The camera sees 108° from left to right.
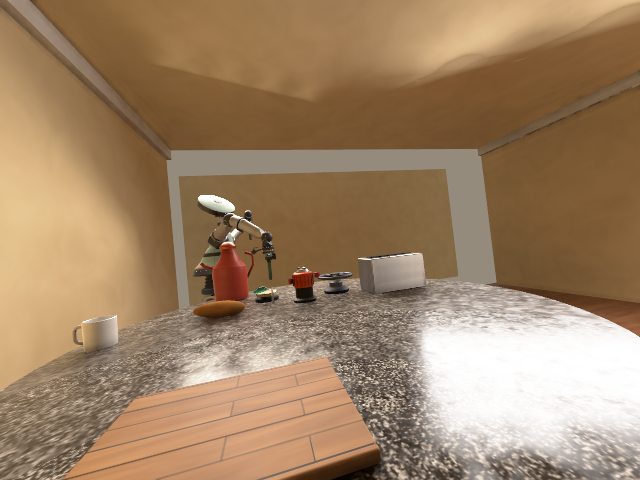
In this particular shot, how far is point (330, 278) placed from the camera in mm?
1247

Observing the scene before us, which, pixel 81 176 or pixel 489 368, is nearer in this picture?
pixel 489 368

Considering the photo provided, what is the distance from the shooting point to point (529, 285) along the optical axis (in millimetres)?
4251

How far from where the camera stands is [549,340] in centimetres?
53.4

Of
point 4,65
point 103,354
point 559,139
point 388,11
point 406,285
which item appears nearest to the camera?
point 103,354

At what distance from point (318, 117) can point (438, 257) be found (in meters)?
4.705

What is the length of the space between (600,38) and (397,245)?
13.631 ft

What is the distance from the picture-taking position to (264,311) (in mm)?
1059

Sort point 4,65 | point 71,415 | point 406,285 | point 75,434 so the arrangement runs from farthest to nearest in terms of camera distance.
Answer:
point 4,65
point 406,285
point 71,415
point 75,434

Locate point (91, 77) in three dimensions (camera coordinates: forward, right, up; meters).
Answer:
(1.950, -1.909, 1.358)

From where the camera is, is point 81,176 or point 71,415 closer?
point 71,415

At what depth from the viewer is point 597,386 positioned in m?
0.373

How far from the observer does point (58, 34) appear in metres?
1.649

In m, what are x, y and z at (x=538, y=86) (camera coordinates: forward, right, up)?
(2.912, 2.726, 1.915)

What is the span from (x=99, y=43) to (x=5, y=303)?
1.910 m

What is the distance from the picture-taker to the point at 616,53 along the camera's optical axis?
246.5 cm

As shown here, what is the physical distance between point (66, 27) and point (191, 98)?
0.943m

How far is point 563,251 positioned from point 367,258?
4.408 meters

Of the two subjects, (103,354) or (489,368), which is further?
(103,354)

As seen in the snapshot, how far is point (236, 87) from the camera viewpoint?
2.391 metres

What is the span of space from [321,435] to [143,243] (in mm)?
3110

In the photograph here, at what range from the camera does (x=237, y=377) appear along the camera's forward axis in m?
0.478

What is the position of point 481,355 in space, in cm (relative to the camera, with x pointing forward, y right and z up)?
(50.0, 34.6, -24.7)
